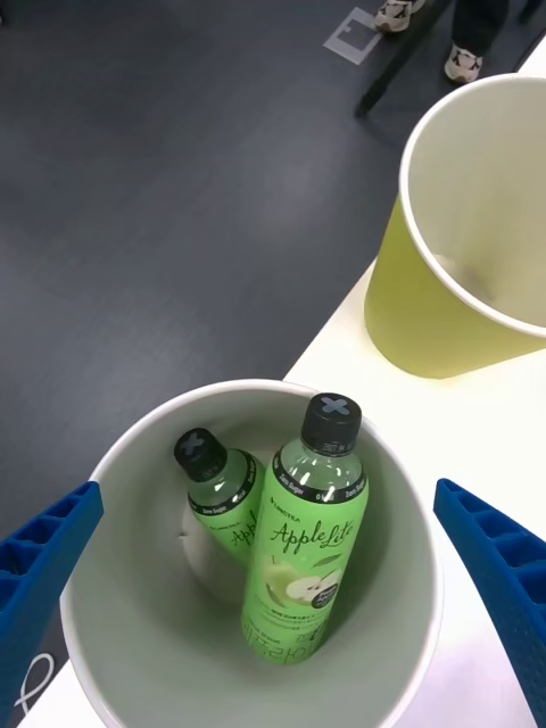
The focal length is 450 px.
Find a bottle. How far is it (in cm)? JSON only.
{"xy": [313, 502], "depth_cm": 24.4}
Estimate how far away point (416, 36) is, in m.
1.286
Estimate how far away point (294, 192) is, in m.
1.445
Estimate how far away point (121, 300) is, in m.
1.328
